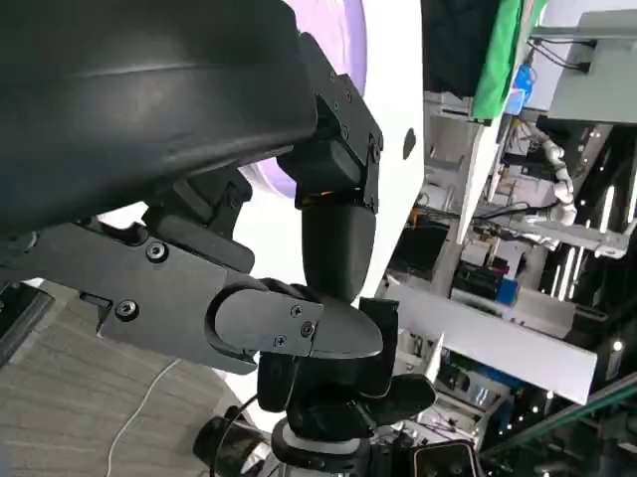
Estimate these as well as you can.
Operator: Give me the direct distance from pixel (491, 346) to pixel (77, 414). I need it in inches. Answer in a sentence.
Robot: The real-world distance between pixel (491, 346) and pixel (77, 414) is approximately 100.1in.
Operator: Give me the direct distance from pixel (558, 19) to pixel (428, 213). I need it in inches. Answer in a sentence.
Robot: The real-world distance between pixel (558, 19) and pixel (428, 213) is approximately 51.0in.
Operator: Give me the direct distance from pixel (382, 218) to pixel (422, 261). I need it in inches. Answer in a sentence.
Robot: The real-world distance between pixel (382, 218) and pixel (422, 261) is approximately 84.4in.
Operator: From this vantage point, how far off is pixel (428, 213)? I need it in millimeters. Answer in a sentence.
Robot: Along the camera's viewing axis, pixel (428, 213) is 2722mm out.
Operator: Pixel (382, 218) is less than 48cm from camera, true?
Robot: no
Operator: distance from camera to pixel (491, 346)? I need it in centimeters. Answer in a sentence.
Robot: The distance between the lens and pixel (491, 346) is 278.5cm.
